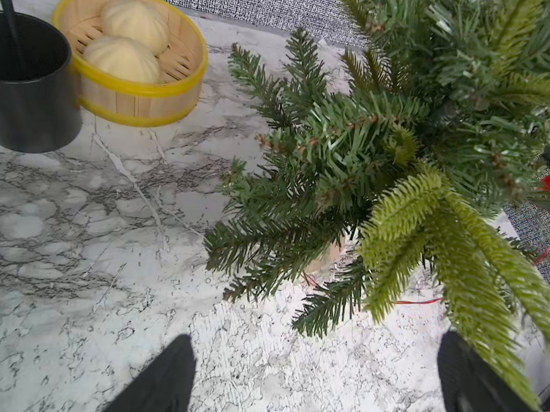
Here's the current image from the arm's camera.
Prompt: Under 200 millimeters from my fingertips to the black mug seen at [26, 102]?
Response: No.

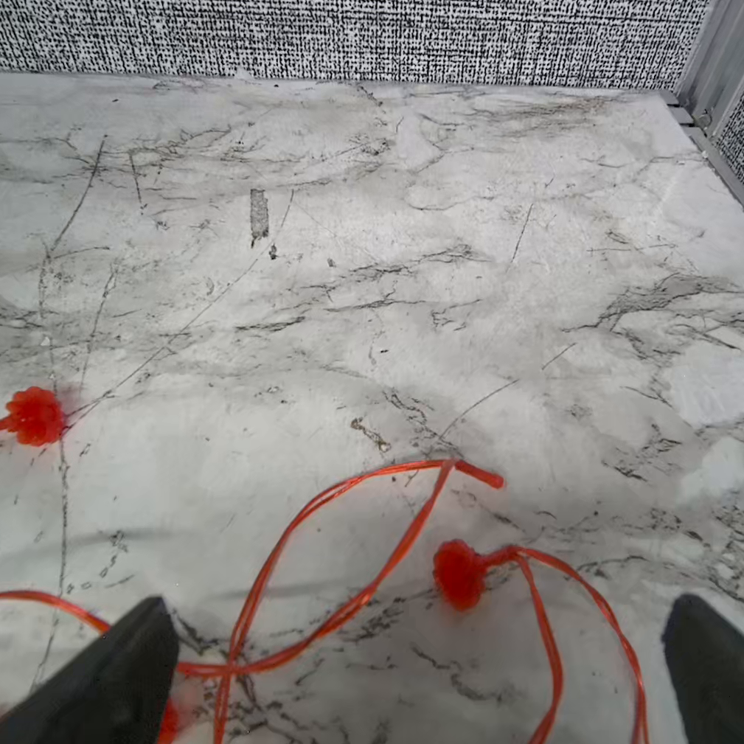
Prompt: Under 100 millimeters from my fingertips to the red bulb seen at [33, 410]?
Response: No.

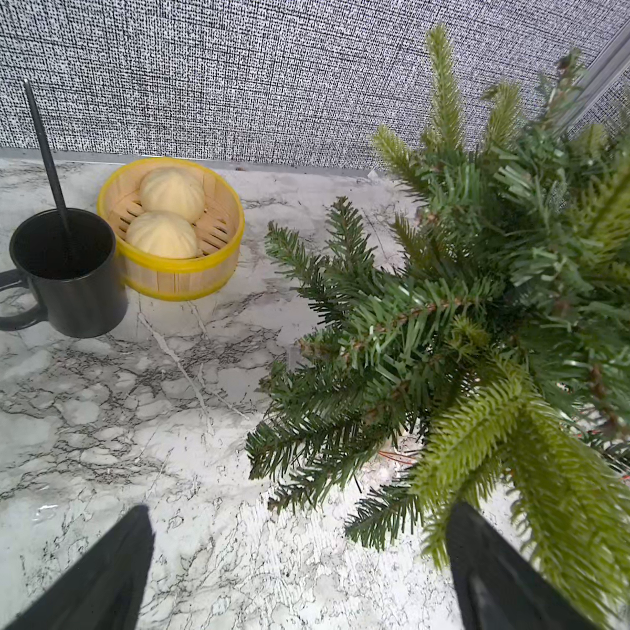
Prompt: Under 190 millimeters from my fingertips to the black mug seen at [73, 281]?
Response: No.

